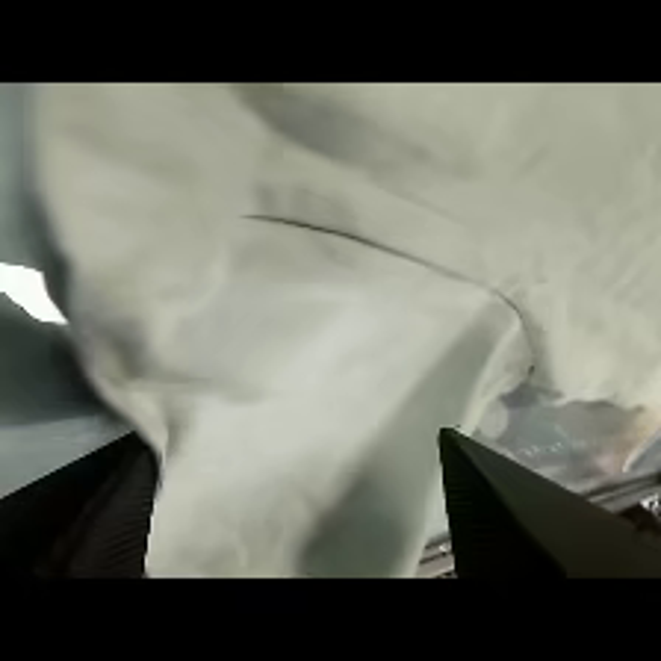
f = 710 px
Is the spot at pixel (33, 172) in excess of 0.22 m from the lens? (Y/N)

N

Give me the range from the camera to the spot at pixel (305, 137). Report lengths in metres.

0.152 m

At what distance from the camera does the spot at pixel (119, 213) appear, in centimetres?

13.6 cm

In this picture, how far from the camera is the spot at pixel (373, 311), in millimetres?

212 mm

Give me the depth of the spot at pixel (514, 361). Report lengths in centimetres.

30.2 cm

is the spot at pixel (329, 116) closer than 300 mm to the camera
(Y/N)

Y

